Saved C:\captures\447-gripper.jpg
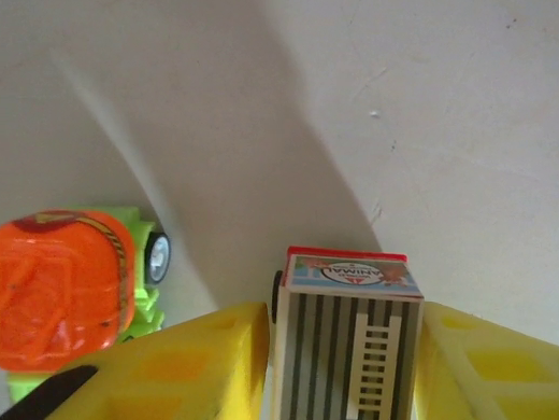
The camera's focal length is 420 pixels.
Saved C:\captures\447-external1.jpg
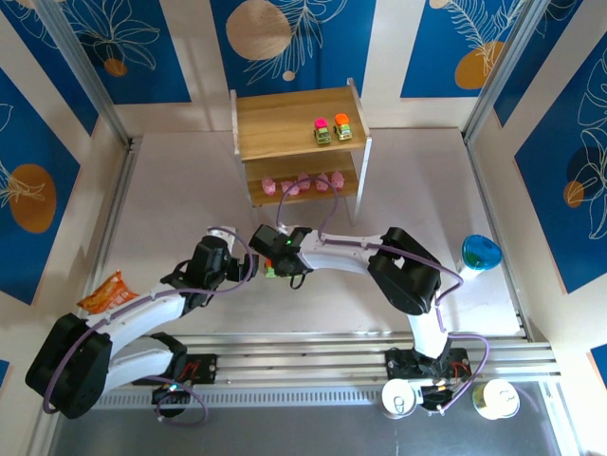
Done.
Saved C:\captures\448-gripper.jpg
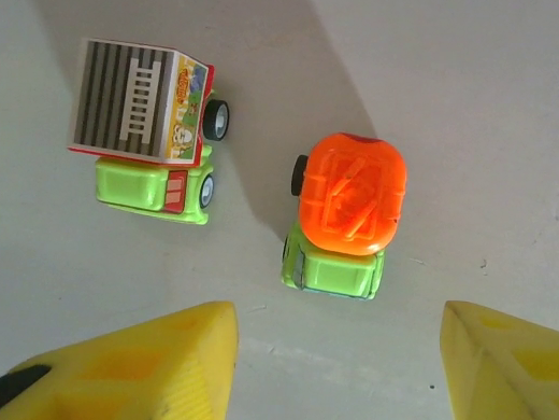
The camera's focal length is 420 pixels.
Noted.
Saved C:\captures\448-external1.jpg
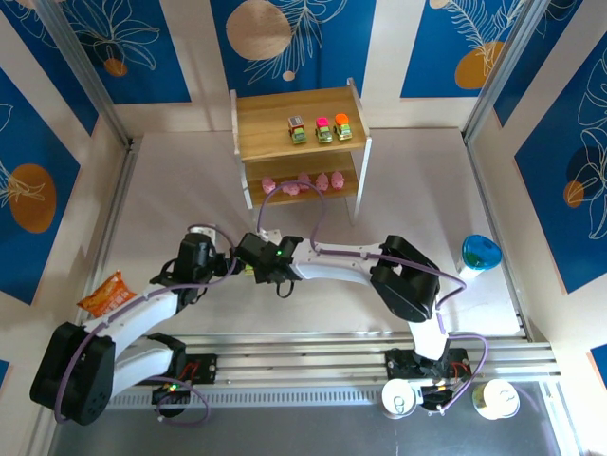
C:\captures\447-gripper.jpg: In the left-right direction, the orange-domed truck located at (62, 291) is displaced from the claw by 5.0 centimeters left.
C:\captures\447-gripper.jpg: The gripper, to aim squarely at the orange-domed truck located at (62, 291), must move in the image up.
